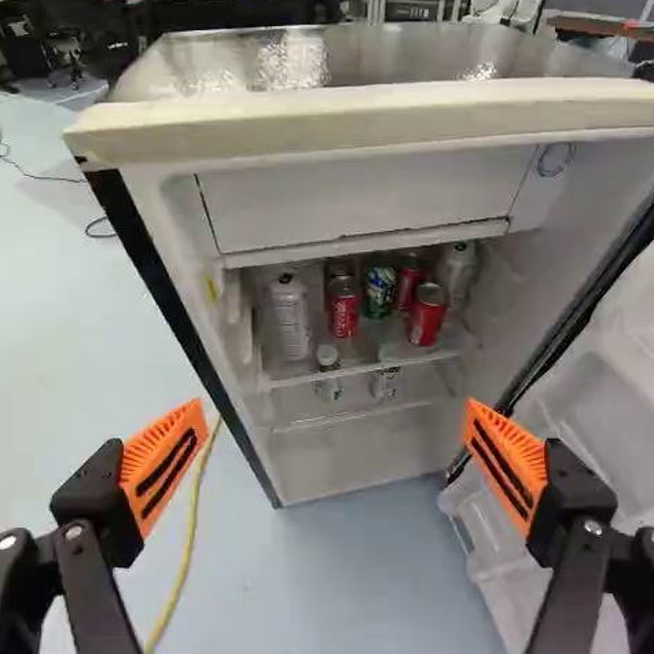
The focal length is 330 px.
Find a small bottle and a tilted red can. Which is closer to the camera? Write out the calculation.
Small bottle: pixel (330, 362), depth ~ 60.5 cm
Tilted red can: pixel (427, 315), depth ~ 52.4 cm
Comparison: 52.4 < 60.5
Answer: tilted red can
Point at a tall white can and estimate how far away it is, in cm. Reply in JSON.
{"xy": [289, 318], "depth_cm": 47.9}
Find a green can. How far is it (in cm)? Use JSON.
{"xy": [378, 289], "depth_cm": 56.0}
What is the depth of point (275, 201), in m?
0.308
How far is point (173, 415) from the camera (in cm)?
15.9
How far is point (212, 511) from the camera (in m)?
0.748
